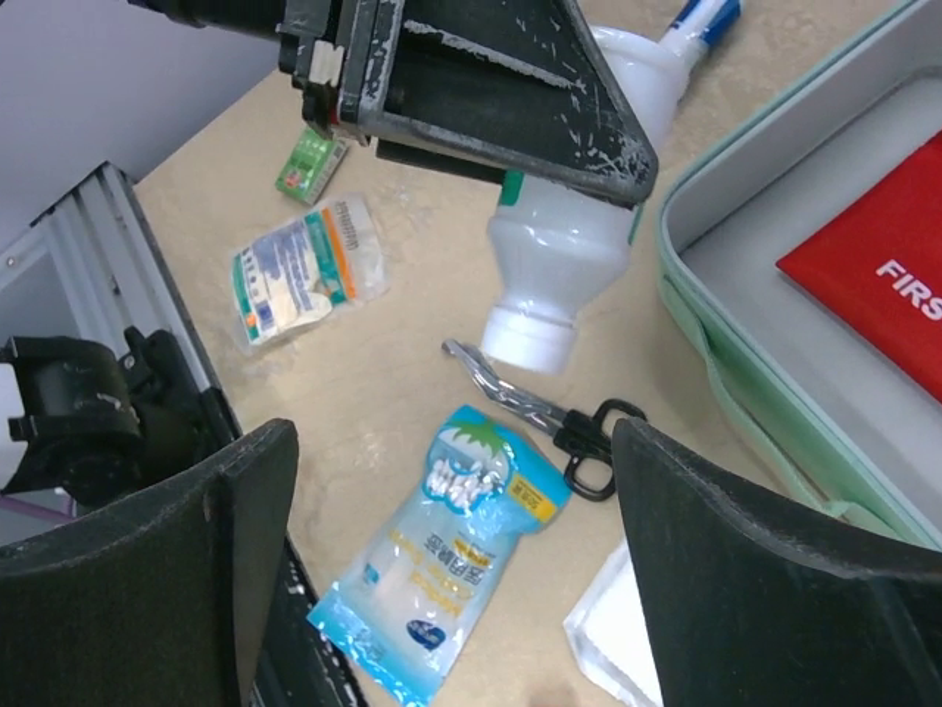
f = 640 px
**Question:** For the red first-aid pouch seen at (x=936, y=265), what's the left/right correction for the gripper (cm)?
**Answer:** Roughly 25.3 centimeters to the right for the red first-aid pouch seen at (x=936, y=265).

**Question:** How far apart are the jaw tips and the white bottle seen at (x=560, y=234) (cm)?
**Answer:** approx 6.7 centimeters

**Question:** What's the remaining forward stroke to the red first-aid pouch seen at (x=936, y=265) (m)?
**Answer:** The red first-aid pouch seen at (x=936, y=265): 0.167 meters.

